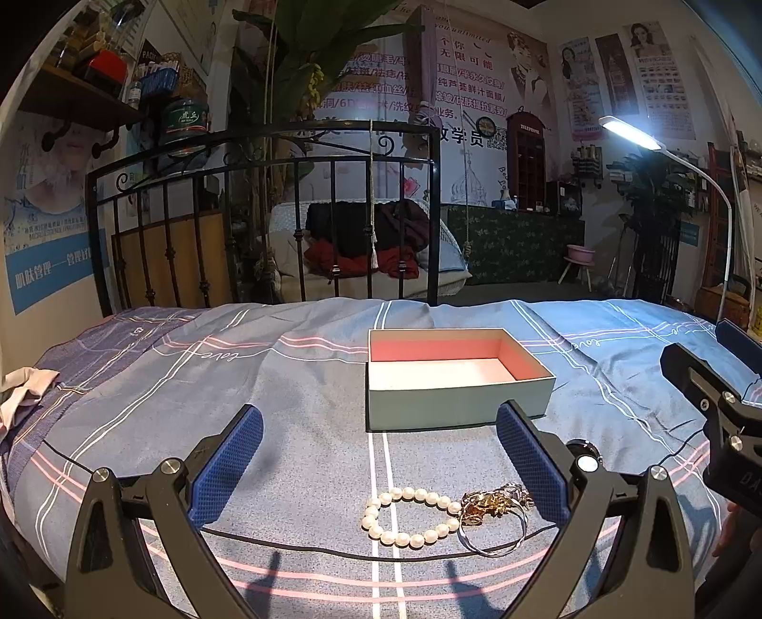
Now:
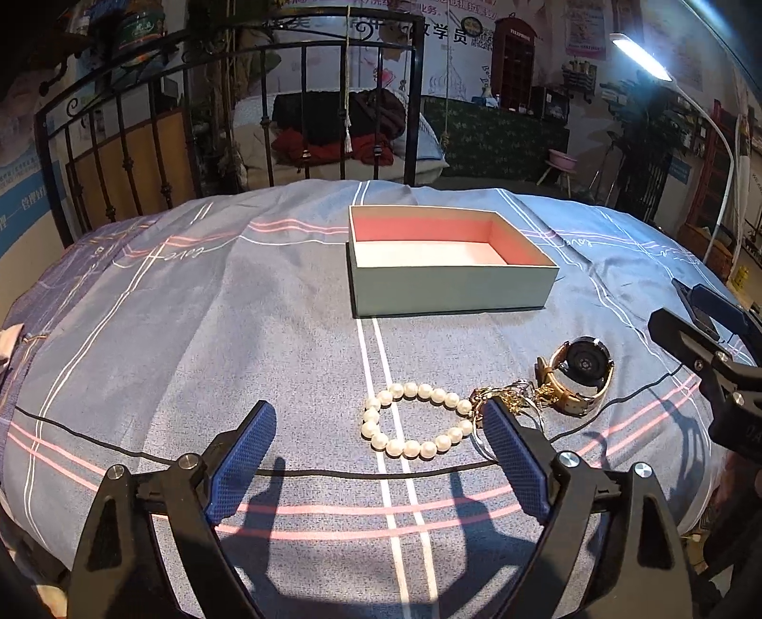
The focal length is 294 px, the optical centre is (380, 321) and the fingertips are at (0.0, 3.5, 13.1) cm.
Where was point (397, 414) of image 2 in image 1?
[394, 512]
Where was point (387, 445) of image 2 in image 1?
[382, 535]
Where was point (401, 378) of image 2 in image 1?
[401, 483]
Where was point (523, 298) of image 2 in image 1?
[523, 409]
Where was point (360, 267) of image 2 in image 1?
[374, 390]
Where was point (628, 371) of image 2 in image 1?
[624, 462]
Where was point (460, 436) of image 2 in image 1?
[447, 531]
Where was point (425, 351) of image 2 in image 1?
[425, 461]
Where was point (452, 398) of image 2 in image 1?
[444, 500]
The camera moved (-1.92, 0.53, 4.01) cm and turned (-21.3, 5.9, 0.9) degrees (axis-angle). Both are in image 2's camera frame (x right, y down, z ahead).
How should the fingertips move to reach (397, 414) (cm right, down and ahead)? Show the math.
In image 1: (394, 512)
Lens distortion: too large to triangulate
Depth by eye ≈ 17.7 cm
Right of the camera ≈ 1.0 cm
Down from the camera ≈ 5.8 cm
Offset = (right, down, depth) − fingertips = (1.0, 5.8, 17.7) − (0.0, 3.5, 13.1) = (1.0, 2.3, 4.6) cm
Between the fingers? no
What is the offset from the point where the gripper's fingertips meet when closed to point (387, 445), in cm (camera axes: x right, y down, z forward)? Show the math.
In image 1: (382, 535)
Lens distortion: too large to triangulate
Depth by eye ≈ 15.2 cm
Right of the camera ≈ 0.4 cm
Down from the camera ≈ 6.9 cm
Offset = (right, down, depth) − fingertips = (0.4, 6.9, 15.2) − (0.0, 3.5, 13.1) = (0.4, 3.4, 2.1) cm
Between the fingers? no
